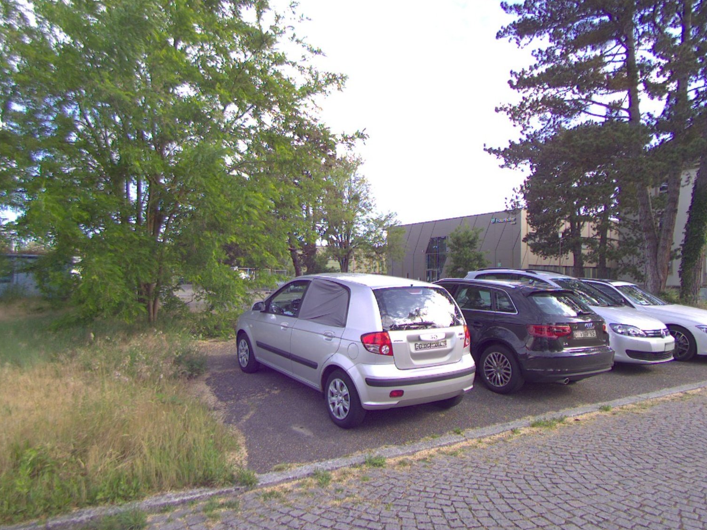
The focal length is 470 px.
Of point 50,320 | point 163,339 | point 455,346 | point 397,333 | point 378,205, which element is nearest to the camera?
point 397,333

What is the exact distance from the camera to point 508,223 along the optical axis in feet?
205

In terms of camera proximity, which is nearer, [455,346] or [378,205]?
[455,346]

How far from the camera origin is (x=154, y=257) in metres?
8.83

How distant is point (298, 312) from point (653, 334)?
6008 mm

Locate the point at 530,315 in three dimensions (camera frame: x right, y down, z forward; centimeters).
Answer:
(223, 62, 607)

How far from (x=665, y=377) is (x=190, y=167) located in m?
7.85

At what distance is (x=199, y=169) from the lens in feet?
21.1

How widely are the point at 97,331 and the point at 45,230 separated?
191 centimetres

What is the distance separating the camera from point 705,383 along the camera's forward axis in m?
7.58

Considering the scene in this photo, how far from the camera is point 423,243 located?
75.7 meters

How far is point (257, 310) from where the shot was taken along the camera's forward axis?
20.5ft

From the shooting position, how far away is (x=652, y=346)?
786 centimetres

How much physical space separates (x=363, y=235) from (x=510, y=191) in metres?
21.8

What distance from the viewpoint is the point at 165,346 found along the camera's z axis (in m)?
6.51

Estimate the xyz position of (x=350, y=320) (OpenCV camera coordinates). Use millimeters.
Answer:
(-36, 535, 4647)

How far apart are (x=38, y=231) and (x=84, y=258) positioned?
77cm

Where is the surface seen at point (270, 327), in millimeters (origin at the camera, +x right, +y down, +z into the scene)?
(-1077, 771, 5907)

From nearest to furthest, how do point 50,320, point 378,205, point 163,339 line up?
1. point 163,339
2. point 50,320
3. point 378,205

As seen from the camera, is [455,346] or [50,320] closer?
[455,346]

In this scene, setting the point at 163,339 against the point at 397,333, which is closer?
the point at 397,333

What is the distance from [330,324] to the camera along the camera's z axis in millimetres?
4916

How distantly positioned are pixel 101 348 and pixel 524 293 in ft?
20.6
